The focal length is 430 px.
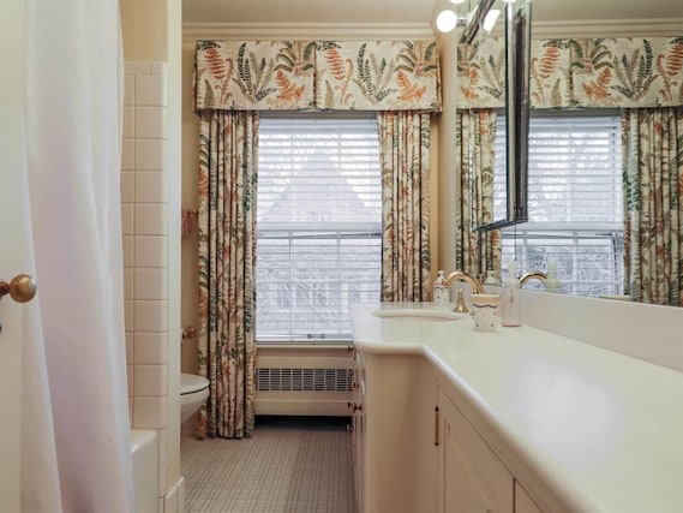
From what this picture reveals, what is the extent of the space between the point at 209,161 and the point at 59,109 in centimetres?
179

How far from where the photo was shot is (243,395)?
2758 millimetres

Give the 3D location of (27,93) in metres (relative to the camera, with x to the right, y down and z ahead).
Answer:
(-0.74, -0.38, 0.99)

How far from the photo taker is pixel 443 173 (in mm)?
2804

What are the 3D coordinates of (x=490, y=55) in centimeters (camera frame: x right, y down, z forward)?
(66, -89, 192)

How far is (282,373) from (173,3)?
2177 millimetres

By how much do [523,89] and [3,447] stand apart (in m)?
1.77

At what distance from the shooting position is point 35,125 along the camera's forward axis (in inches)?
40.0

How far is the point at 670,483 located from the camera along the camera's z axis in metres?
0.41

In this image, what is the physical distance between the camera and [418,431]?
1.15 m

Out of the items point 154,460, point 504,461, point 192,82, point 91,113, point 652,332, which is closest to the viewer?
point 504,461

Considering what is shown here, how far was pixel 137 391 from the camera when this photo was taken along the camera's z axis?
61.8 inches

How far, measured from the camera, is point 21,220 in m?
0.82

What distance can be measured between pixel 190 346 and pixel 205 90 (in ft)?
5.56

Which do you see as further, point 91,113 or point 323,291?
point 323,291

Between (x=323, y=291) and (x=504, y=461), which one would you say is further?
(x=323, y=291)

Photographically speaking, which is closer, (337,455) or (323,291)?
(337,455)

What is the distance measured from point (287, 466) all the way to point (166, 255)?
1395 millimetres

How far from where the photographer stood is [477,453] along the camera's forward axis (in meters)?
0.73

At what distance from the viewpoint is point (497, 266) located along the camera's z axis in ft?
6.45

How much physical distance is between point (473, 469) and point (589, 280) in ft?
2.41

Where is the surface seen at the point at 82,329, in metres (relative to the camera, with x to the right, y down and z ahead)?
(-0.65, 0.18, 1.06)

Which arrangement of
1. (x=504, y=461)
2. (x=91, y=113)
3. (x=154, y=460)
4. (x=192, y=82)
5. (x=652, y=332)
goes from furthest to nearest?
(x=192, y=82) > (x=154, y=460) > (x=91, y=113) > (x=652, y=332) > (x=504, y=461)
